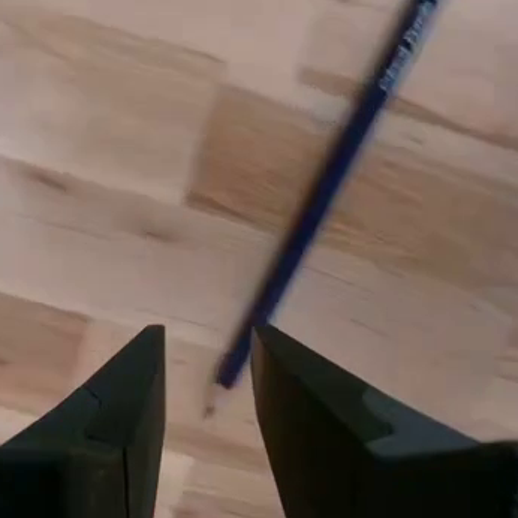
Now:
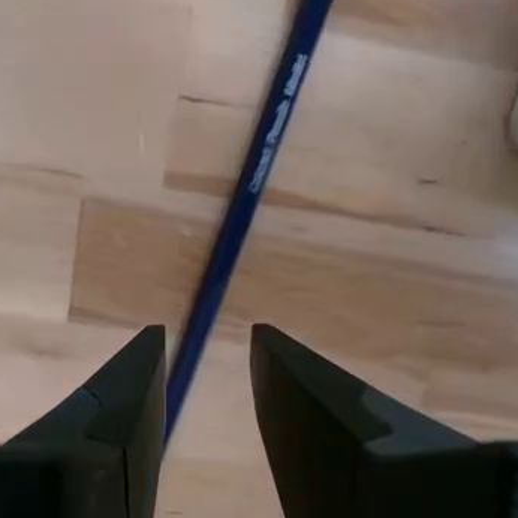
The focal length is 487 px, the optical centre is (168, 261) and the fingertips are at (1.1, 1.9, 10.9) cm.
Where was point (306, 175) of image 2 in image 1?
[432, 87]
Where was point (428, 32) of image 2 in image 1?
out of view
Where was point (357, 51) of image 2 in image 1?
out of view
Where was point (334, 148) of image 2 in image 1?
[463, 63]
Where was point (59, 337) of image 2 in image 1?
[171, 221]
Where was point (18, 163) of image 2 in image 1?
[167, 43]
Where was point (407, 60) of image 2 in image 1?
out of view
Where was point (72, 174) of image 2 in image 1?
[214, 58]
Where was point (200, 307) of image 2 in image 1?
[311, 207]
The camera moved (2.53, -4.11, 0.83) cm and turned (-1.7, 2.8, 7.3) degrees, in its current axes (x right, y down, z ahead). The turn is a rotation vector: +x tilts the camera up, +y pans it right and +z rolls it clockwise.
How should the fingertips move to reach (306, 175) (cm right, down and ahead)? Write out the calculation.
Match in image 1: (432, 87)
Lens distortion: small
Without the rotation = (432, 87) rotated by (1.7, -2.8, -7.3) degrees = (380, 44)
Shift in y = 44 - 175 = -131 px
Pixels from centre = 44 - 261 = -217 px
Depth = (focal length · move down - pixels from centre · move ahead) / shift = (487 · (-4.11) - (-217) · 0.83) / (-131) = (-2001.57 - (-180.11)) / (-131) = -1821.46 / (-131) = 13.9 cm
Right of the camera = (x - centre x) · depth / focal length = (306 - 168) · 13.9 / 487 = 3.9 cm
Down from the camera = (y - centre y) · depth / focal length = (175 - 261) · 13.9 / 487 = -2.5 cm
From the fingertips = (right, down, depth) - fingertips = (3.9, -2.5, 13.9) - (1.1, 1.9, 10.9) = (2.8, -4.4, 3.0) cm
Is that point where the fingertips would close? no
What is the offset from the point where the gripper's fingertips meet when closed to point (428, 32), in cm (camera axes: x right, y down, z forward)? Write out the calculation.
Match in image 1: out of view, so can't triangulate
Depth by eye ≈ 12.7 cm
Right of the camera ≈ 6.9 cm
Down from the camera ≈ -6.1 cm
From the fingertips = (right, down, depth) - fingertips = (6.9, -6.1, 12.7) - (1.1, 1.9, 10.9) = (5.8, -8.0, 1.8) cm
Is that point where the fingertips would close? no
